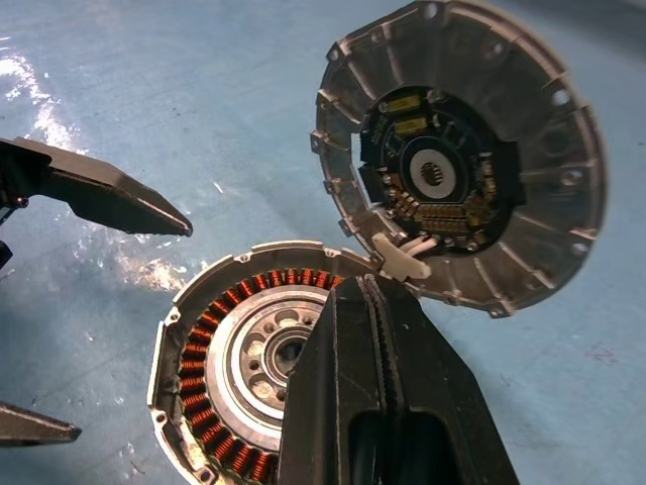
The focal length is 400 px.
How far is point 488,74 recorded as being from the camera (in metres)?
0.09

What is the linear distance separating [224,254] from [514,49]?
0.16 m

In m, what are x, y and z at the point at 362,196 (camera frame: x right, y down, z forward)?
(0.015, -0.016, 0.141)

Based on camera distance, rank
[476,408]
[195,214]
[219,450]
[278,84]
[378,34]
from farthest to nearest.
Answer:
1. [278,84]
2. [195,214]
3. [219,450]
4. [378,34]
5. [476,408]

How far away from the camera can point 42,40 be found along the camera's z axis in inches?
13.60

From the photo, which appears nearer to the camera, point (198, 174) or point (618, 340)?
point (618, 340)

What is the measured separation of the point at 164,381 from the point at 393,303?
8.8 cm

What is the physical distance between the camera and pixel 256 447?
0.403 feet

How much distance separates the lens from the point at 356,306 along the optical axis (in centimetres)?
8.3

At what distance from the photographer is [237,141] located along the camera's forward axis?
26.7cm

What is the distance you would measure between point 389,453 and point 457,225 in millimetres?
74

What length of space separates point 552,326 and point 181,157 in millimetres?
229

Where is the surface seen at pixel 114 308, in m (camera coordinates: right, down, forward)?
(-0.095, 0.030, 0.183)

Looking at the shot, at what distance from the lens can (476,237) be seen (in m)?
0.11

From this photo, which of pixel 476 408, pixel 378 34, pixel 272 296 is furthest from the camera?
pixel 272 296

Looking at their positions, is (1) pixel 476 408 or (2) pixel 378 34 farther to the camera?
(2) pixel 378 34

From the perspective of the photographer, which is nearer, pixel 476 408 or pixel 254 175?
pixel 476 408

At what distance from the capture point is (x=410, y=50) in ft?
0.32

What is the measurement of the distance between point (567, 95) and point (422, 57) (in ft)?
0.11

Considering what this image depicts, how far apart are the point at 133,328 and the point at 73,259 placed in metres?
0.06

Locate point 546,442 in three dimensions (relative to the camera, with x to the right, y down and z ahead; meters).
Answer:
(0.085, 0.074, 0.148)

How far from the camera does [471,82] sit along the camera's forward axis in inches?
3.58

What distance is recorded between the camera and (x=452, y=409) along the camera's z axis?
6.0 cm
